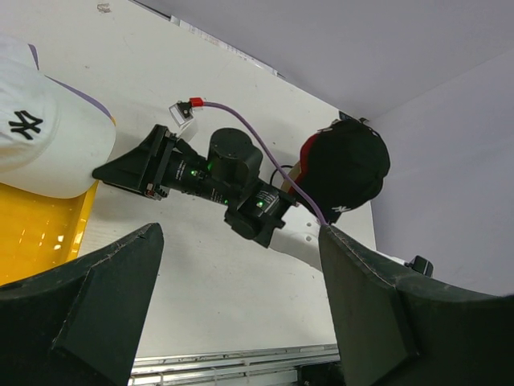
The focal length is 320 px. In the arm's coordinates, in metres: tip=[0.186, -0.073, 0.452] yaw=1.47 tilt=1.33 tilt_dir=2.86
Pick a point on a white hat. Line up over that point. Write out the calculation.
White hat: pixel (58, 134)
Where the gripper would land: (77, 292)
Offset right in the image: about -0.078 m
Offset up in the image: about 0.199 m
Image right, in the arm's axes = (cos(yaw), sin(yaw)) = (cos(1.47), sin(1.47)) = (0.101, 0.995)
Image up, in the arm's axes = (-sin(yaw), cos(yaw)) = (-0.995, 0.101)
Move = offset right * image right + offset up * image up = -0.078 * (0.101, 0.995) + 0.199 * (-0.995, 0.101) = (-0.206, -0.058) m
New position = tip + move = (0.186, -0.073) + (-0.206, -0.058) = (-0.020, -0.131) m
Distance to move = sqrt((-0.206)^2 + (-0.058)^2) = 0.214 m
Lined up before moving (within 0.02 m)? 0.214 >= 0.02, so no
